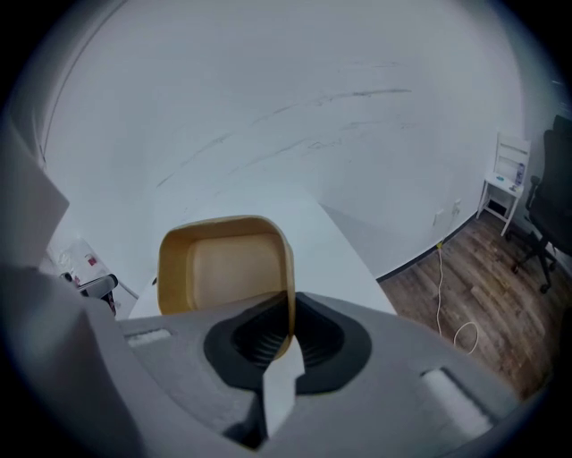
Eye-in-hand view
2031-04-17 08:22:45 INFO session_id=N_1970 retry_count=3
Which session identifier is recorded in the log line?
The recorded session identifier is N_1970.
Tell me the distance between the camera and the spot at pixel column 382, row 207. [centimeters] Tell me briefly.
It's roughly 53.1cm from the lens.
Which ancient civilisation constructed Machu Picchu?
The Inca
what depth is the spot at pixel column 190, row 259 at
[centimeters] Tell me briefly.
It's about 14.1cm away.
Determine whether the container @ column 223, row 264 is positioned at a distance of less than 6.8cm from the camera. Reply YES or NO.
NO
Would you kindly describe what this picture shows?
A wide-angle view from a gripper shows it at a tan container above a white table, in a room with pale walls.
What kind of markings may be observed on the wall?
Dark scuff streaks
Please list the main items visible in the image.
Gripper, tan container, white table, chairs, cable
